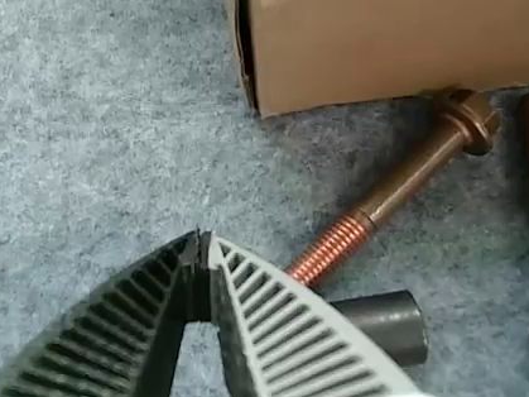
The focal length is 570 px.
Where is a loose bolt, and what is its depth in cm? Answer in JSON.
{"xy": [402, 185], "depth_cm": 14.6}
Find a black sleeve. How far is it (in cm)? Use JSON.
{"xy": [385, 325], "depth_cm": 13.0}
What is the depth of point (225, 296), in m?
0.108
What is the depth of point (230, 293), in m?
0.105
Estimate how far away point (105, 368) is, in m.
0.087
